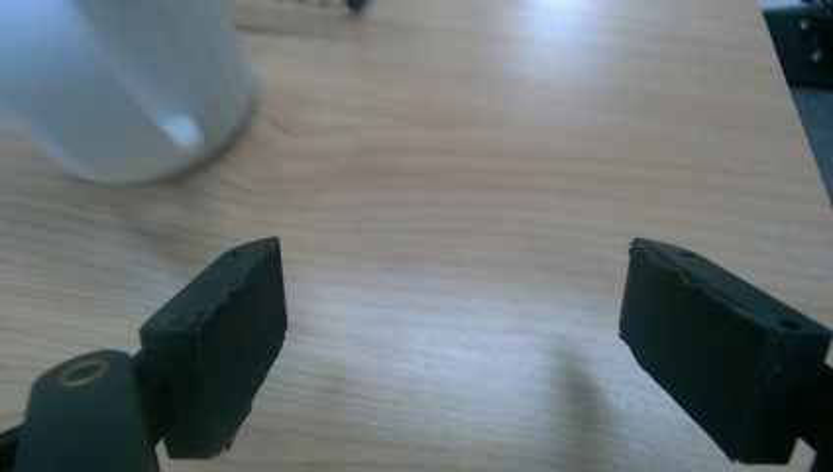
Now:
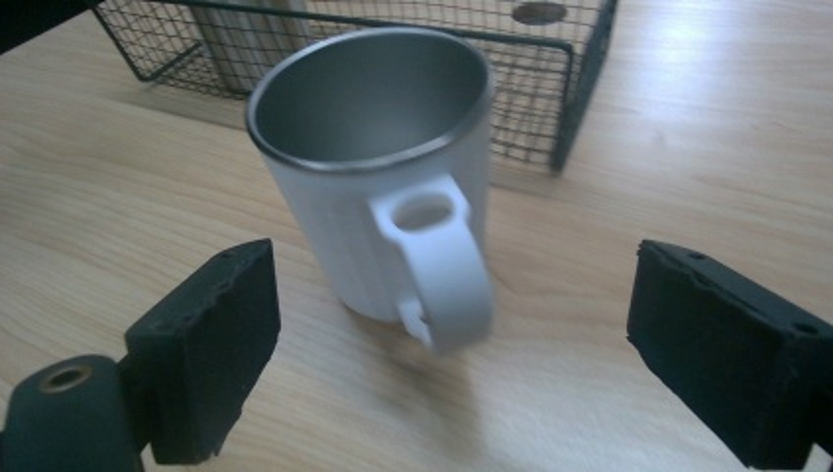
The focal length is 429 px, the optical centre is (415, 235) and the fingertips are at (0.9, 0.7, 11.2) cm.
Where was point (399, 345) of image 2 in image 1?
[141, 209]
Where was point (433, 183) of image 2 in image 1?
out of view
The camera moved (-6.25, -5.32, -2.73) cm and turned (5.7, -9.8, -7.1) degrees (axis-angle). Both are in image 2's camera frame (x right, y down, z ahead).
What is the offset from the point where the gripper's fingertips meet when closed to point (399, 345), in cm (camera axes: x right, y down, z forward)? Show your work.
Match in image 1: (141, 209)
Lens distortion: small
Without the rotation = (141, 209) rotated by (-5.7, 9.8, 7.1) degrees = (238, 226)
Shift in x = 238 − 399 = -161 px
Pixels from centre = 238 − 415 = -177 px
Depth = (focal length × move right − pixels from centre × move ahead) / shift = (429 × (-6.25) − (-177) × (-2.73)) / (-161) = (-2681.25 − 483.21) / (-161) = -3164.46 / (-161) = 19.7 cm
Right of the camera = (x − centre x) × depth / focal length = (399 − 415) × 19.7 / 429 = -0.7 cm
Down from the camera = (y − centre y) × depth / focal length = (345 − 235) × 19.7 / 429 = 5.1 cm
From the fingertips = (right, down, depth) − fingertips = (-0.7, 5.1, 19.7) − (0.9, 0.7, 11.2) = (-1.6, 4.4, 8.5) cm
Would closing now pinch that exact spot? no
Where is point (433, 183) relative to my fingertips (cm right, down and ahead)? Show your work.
Match in image 1: out of view, so can't triangulate
Estimated depth ≈ 12.7 cm
Right of the camera = (x − centre x) × depth / focal length = (433 − 415) × 12.7 / 429 = 0.5 cm
Down from the camera = (y − centre y) × depth / focal length = (183 − 235) × 12.7 / 429 = -1.5 cm
From the fingertips = (right, down, depth) − fingertips = (0.5, -1.5, 12.7) − (0.9, 0.7, 11.2) = (-0.4, -2.2, 1.5) cm
Would closing now pinch that exact spot? no
